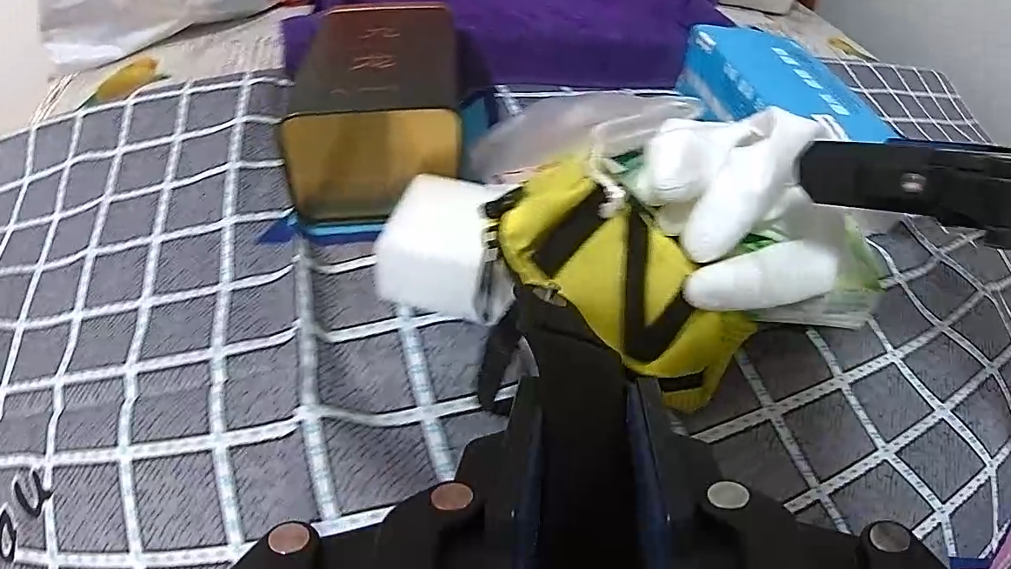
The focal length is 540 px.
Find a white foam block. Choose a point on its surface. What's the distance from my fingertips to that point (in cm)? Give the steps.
Where the fingertips would meet: pixel (584, 397), depth ~ 13.1 cm
White foam block: pixel (428, 248), depth ~ 18.7 cm
Forward = object depth - fingertip depth = 18.7 - 13.1 = 5.6 cm
Right of the fingertips ~ -5.7 cm
Down from the fingertips ~ -3.8 cm
Straight-line distance = sqrt(forward**2 + right**2 + down**2) = sqrt(5.6**2 + (-5.7)**2 + (-3.8)**2) = 8.8 cm
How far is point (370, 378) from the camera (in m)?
0.181
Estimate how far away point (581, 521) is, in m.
0.100
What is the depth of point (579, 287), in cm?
18.3
